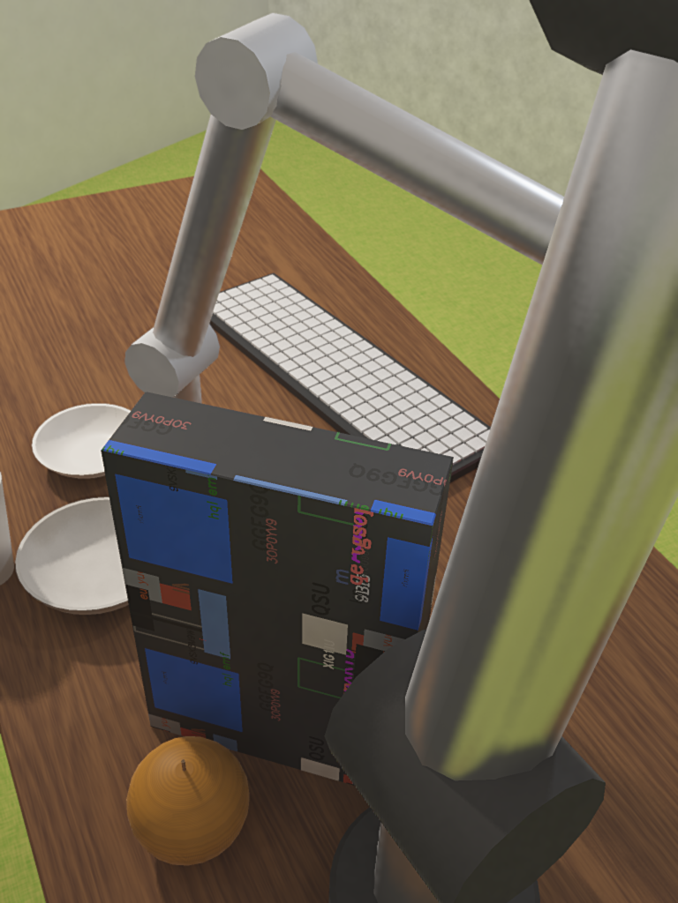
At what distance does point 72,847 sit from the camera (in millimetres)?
642

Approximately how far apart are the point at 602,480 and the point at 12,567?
24.90 inches

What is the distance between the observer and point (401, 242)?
10.071 ft

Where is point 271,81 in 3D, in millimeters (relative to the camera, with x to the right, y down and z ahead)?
(-42, -230, 574)

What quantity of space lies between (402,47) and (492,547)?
345.1 centimetres

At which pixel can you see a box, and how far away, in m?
[267, 568], 0.555 m

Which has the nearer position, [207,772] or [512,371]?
[512,371]

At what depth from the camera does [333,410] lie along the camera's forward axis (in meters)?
1.003

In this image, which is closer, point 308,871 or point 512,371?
point 512,371

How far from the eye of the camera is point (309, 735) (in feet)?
2.160

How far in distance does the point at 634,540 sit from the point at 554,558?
31 mm

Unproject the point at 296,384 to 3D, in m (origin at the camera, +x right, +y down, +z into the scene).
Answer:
(-0.048, -0.075, 1.036)

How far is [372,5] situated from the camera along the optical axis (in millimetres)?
3446

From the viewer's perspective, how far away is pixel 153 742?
706 mm

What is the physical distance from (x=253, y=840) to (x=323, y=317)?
0.658 metres

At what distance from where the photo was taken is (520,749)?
433 mm

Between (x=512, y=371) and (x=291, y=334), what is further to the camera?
(x=291, y=334)

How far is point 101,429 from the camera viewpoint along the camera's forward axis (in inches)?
38.47
